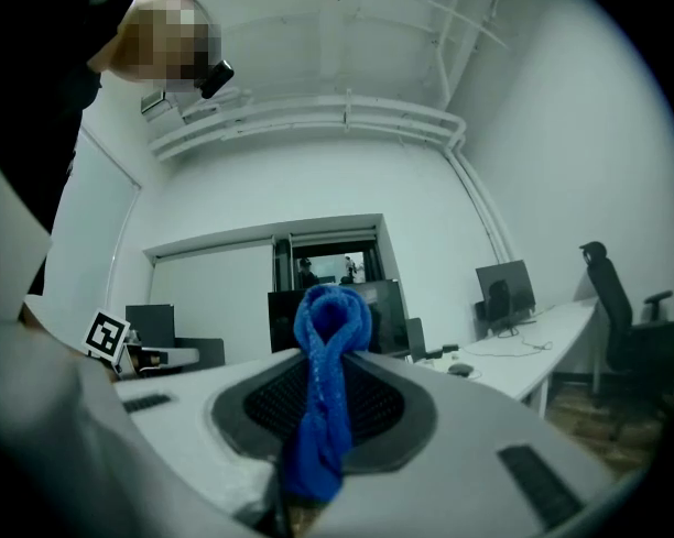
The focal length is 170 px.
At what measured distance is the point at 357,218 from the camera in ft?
4.013

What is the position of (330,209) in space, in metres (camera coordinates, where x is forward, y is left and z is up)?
(1.187, 0.043, 0.440)

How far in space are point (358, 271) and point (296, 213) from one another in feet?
2.285

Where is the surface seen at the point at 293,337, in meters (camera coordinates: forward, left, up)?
(0.683, 0.188, -0.299)

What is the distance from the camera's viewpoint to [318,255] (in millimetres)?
1423

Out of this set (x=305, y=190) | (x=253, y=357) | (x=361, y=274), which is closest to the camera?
(x=253, y=357)

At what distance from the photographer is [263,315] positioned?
1.079 metres

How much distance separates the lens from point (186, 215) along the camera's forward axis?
1.121 meters

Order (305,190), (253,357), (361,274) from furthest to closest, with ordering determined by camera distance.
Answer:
(361,274) > (305,190) > (253,357)

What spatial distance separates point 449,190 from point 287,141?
1738 millimetres

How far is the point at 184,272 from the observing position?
110.9 centimetres

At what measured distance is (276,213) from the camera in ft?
3.773

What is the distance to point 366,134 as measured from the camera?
1566mm

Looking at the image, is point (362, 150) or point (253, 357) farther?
point (362, 150)

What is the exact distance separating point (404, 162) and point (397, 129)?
40.3 cm

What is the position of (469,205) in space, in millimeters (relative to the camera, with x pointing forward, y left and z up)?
(1363, -1329, 633)

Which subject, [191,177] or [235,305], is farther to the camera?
[191,177]

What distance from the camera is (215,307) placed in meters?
1.057

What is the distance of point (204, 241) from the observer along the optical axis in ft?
3.713

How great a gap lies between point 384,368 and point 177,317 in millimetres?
1629

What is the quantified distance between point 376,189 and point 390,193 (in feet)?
0.406

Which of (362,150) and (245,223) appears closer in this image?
(245,223)

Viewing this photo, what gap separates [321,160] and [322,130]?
0.530 m
